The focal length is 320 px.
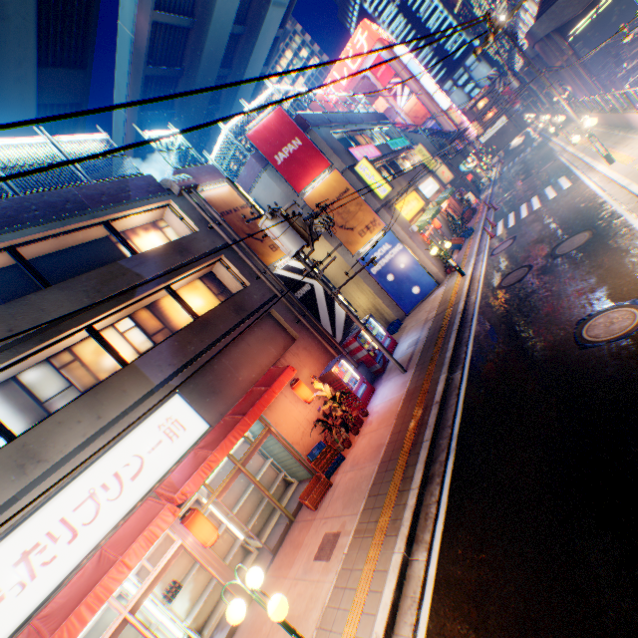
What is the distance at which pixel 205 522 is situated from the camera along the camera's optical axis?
25.1 ft

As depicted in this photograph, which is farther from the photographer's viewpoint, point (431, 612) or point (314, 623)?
point (314, 623)

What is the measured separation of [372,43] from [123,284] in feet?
215

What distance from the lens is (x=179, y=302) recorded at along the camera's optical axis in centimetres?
1209

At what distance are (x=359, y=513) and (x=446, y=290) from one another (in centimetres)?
1271

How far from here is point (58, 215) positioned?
32.6 ft

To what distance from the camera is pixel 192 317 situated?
477 inches

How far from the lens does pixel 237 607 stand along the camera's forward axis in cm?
463

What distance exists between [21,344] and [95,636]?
714cm

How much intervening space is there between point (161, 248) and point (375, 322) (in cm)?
982

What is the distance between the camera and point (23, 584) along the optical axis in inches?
244

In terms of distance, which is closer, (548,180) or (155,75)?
(548,180)

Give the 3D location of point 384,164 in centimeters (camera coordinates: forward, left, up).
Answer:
(2514, -515, 1214)

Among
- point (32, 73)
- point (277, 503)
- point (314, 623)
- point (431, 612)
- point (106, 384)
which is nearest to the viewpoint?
point (431, 612)

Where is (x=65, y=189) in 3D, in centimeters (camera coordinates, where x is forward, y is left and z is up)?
(1049, 834, 425)

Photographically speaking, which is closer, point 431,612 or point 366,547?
point 431,612

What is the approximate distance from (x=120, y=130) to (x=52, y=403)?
1115 inches

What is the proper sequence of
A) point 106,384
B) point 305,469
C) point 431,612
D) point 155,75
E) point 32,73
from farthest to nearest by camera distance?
point 155,75 > point 32,73 > point 305,469 > point 106,384 > point 431,612

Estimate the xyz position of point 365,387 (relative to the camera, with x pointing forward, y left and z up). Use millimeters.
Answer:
(13039, -1895, -2791)

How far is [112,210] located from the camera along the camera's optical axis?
11117 mm

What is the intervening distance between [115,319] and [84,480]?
477 cm

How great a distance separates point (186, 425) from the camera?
30.7 ft

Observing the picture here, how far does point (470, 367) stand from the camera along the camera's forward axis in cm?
975
